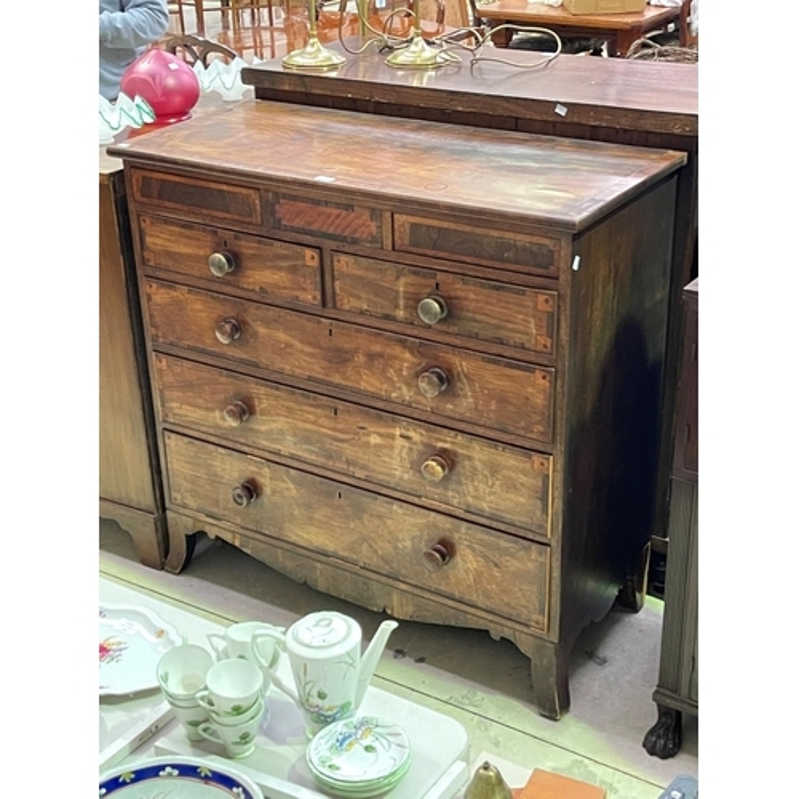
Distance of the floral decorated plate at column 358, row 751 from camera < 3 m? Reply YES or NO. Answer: YES
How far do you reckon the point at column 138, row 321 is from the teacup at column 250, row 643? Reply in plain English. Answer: The distance separating the point at column 138, row 321 and the teacup at column 250, row 643 is roughly 0.95 m.
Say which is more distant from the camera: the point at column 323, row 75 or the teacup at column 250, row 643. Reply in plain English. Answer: From the camera's viewpoint, the farther of the point at column 323, row 75 and the teacup at column 250, row 643 is the point at column 323, row 75.
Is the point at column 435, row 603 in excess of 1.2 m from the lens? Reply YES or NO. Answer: YES
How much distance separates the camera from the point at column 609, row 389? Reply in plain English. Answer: The range from the camera to the point at column 609, row 389 is 2.84 m.
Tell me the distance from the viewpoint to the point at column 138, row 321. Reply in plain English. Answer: From where the picture was taken, the point at column 138, row 321 is about 3.19 m away.
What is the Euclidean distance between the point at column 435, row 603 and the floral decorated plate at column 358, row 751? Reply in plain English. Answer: The real-world distance between the point at column 435, row 603 and the floral decorated plate at column 358, row 751 is approximately 0.68 m.
